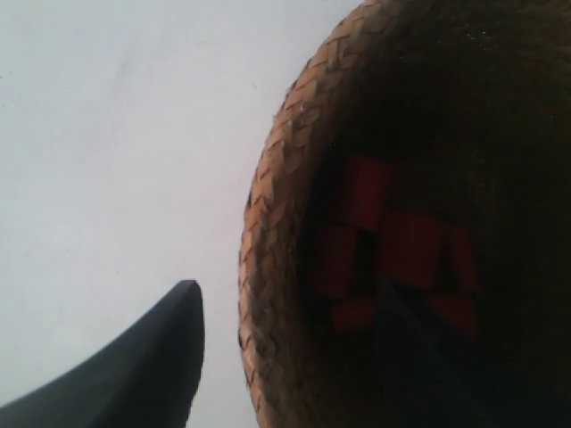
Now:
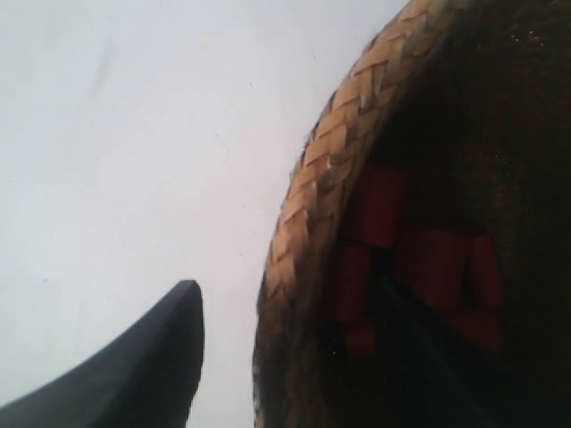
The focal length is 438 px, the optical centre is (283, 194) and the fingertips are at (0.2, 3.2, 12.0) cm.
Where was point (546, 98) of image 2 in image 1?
[509, 98]
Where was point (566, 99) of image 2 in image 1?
[525, 98]
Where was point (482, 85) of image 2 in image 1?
[453, 86]
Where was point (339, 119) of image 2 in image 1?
[312, 74]
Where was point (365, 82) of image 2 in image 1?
[332, 49]
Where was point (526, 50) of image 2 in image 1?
[484, 49]
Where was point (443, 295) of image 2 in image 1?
[422, 276]
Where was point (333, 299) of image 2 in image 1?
[321, 277]
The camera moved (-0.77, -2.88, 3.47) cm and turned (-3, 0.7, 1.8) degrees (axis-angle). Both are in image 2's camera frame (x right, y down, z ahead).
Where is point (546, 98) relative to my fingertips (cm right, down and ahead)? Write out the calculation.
Same point in image 1: (509, 98)
Lens distortion: small
Without the rotation = (509, 98) rotated by (3, -0.7, -1.8) degrees = (502, 67)
Parallax in x = 502 − 546 = -44 px
Pixels from centre = 502 − 283 = 219 px
Depth = (focal length × move right − pixels from centre × move ahead) / parallax = (438 × (-0.77) − 219 × 3.47) / (-44) = (-337.26 − 759.93) / (-44) = -1097.19 / (-44) = 24.9 cm
Right of the camera ≈ 14.7 cm
Down from the camera ≈ -5.4 cm
Offset = (right, down, depth) − fingertips = (14.7, -5.4, 24.9) − (0.2, 3.2, 12.0) = (14.5, -8.6, 12.9) cm
Between the fingers? no
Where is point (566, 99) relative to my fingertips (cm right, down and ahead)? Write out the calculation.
Same point in image 1: (525, 98)
Lens distortion: small
Without the rotation = (525, 98) rotated by (3, -0.7, -1.8) degrees = (518, 67)
Parallax in x = 518 − 566 = -48 px
Pixels from centre = 518 − 283 = 235 px
Depth = (focal length × move right − pixels from centre × move ahead) / parallax = (438 × (-0.77) − 235 × 3.47) / (-48) = (-337.26 − 815.45) / (-48) = -1152.71 / (-48) = 24.0 cm
Right of the camera ≈ 15.3 cm
Down from the camera ≈ -5.1 cm
Offset = (right, down, depth) − fingertips = (15.3, -5.1, 24.0) − (0.2, 3.2, 12.0) = (15.1, -8.3, 12.0) cm
Between the fingers? no
